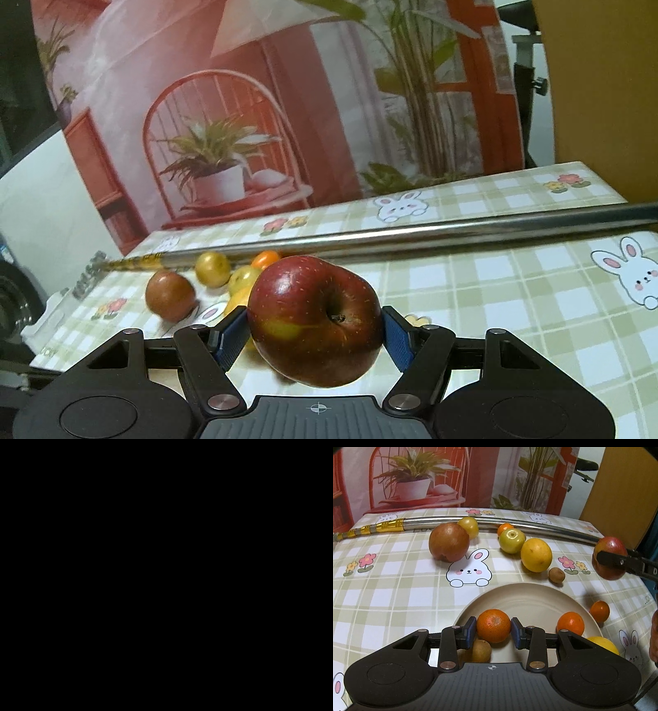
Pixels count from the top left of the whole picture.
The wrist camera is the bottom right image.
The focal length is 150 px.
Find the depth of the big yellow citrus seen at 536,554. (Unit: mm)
~221 millimetres
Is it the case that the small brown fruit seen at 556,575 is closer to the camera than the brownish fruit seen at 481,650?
nope
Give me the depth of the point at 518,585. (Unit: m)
~0.195 metres
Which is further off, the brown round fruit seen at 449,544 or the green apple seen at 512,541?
the green apple
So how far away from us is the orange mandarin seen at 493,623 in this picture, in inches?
~5.6 inches
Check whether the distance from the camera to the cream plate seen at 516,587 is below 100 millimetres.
nope
